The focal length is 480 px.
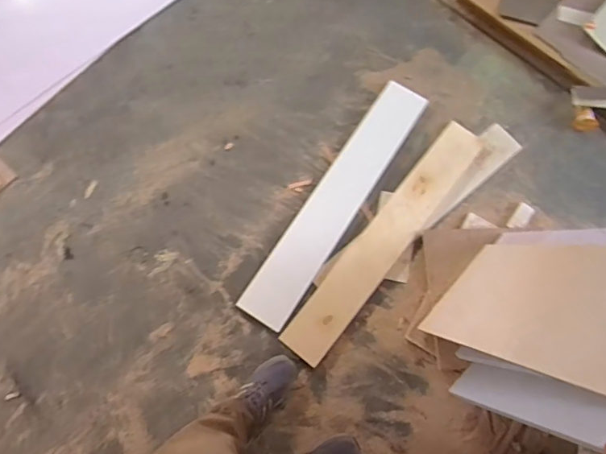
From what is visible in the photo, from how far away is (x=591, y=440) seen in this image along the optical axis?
2.596 ft

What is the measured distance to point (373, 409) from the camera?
1.345 meters

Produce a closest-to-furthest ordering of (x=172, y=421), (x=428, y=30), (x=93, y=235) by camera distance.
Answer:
(x=172, y=421) → (x=93, y=235) → (x=428, y=30)

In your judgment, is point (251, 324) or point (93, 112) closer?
point (251, 324)

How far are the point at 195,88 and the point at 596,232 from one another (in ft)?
4.133

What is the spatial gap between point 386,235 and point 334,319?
0.295m

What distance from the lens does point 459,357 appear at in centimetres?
131.5

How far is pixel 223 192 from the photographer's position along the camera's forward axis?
59.09 inches

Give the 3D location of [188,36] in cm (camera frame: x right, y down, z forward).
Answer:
(-38.4, -64.7, 163.3)

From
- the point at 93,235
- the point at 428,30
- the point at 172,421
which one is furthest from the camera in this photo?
the point at 428,30

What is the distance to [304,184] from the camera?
1500mm

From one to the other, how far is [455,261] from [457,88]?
581 millimetres

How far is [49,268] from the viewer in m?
1.440

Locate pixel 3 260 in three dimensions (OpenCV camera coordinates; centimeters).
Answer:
(-86.1, 9.4, 145.3)

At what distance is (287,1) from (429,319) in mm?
1161

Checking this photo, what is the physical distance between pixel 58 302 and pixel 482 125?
137.6cm

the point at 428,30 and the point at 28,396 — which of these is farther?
the point at 428,30

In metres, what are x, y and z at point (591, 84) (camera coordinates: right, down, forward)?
(1.020, -0.503, 1.625)

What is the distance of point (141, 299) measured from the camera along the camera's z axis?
55.90 inches

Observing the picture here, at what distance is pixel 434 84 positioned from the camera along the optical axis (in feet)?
5.136

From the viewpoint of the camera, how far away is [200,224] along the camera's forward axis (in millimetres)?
1481

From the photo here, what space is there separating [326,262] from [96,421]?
0.747 metres

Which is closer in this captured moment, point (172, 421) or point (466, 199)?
point (172, 421)
